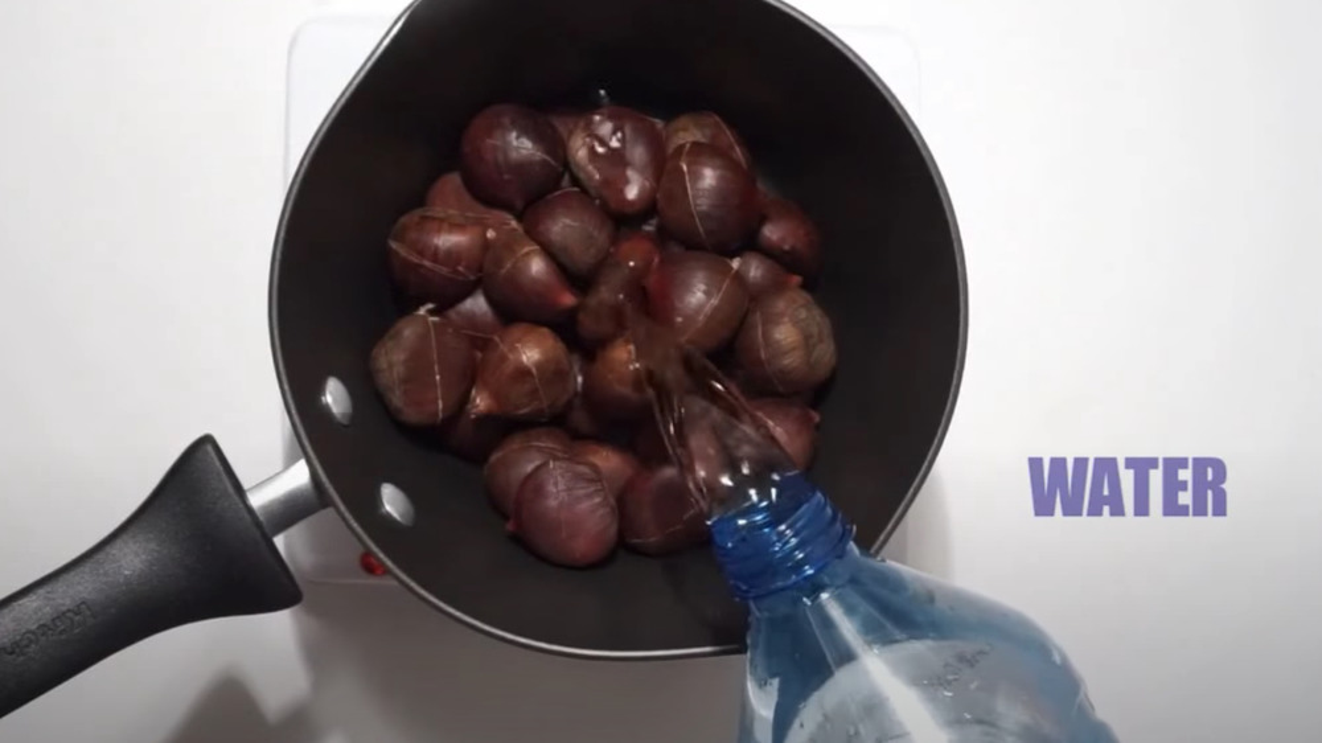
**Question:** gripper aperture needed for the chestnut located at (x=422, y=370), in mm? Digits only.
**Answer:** 30

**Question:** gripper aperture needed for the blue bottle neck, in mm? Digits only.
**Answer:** 30

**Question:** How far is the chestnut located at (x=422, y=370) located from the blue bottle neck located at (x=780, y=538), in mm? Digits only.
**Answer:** 117

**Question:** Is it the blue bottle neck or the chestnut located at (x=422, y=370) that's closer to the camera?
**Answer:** blue bottle neck

